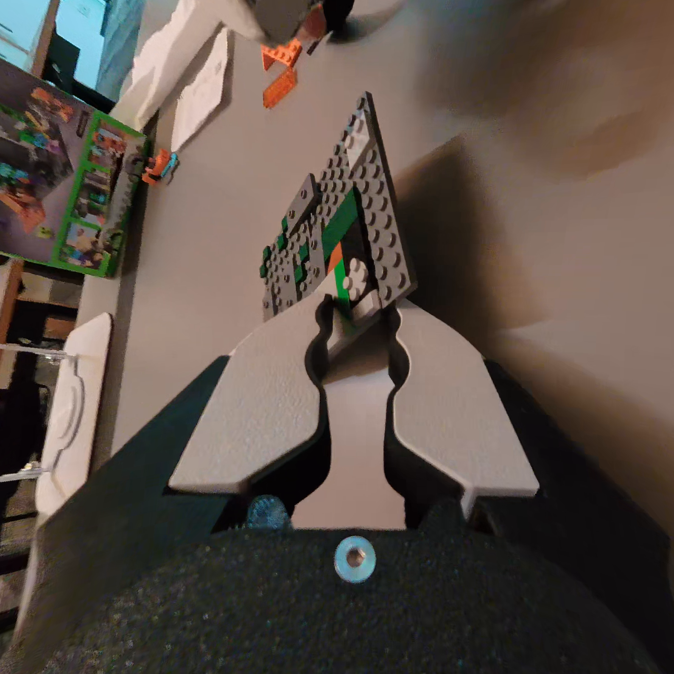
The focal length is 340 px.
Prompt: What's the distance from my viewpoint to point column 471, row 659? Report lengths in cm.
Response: approx. 4.1 cm

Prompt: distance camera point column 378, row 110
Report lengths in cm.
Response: approx. 19.4 cm

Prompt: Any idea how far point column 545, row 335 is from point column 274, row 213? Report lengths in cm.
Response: approx. 19.4 cm

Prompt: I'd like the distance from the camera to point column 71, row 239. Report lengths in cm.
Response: approx. 41.9 cm

